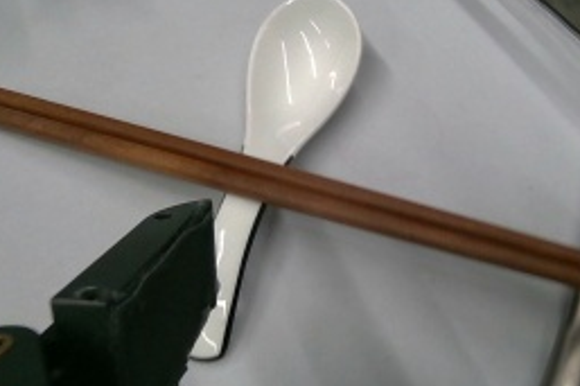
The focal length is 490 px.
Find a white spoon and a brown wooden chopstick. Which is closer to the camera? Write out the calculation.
White spoon: at (305, 48), depth ~ 18.4 cm
Brown wooden chopstick: at (290, 188), depth ~ 14.7 cm
Compare the depths: 14.7 < 18.4
Closer: brown wooden chopstick
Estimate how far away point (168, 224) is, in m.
0.08
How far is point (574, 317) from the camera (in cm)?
14.1
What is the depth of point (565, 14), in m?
0.20
